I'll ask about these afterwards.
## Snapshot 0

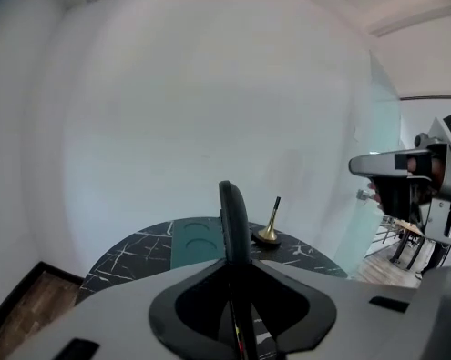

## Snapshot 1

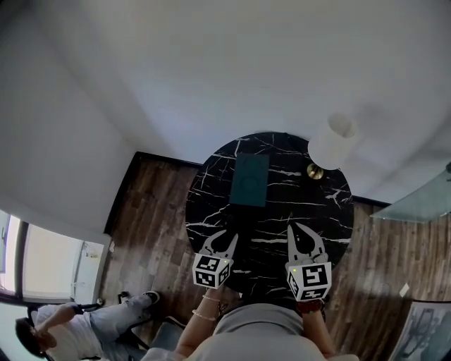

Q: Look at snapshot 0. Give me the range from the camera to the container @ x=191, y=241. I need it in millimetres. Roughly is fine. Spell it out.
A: three hundred fifty-four millimetres
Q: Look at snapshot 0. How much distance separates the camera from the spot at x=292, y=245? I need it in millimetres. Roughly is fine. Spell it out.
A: five hundred thirteen millimetres
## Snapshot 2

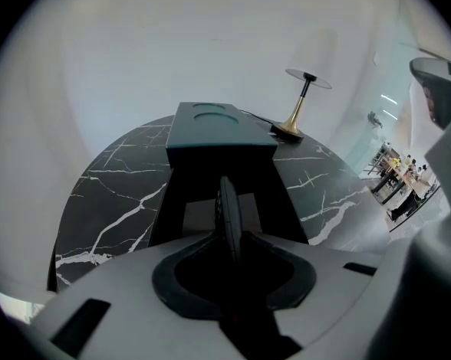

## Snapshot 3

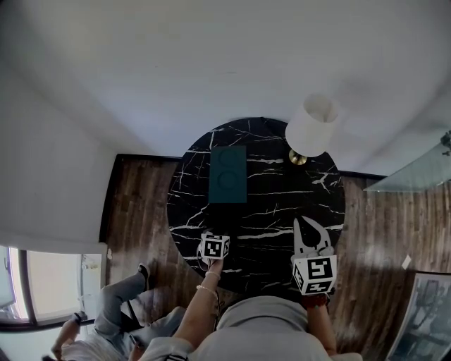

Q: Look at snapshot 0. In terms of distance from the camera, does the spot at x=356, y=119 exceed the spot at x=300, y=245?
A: yes
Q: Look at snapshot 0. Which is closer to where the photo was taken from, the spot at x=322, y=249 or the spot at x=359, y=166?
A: the spot at x=359, y=166
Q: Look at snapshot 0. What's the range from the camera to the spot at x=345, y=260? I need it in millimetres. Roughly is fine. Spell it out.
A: eight hundred fifty-one millimetres
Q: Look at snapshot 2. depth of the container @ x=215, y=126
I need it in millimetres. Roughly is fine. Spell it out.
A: one hundred seventy millimetres
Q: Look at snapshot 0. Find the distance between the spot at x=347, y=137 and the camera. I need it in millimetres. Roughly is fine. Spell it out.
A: seven hundred forty-eight millimetres
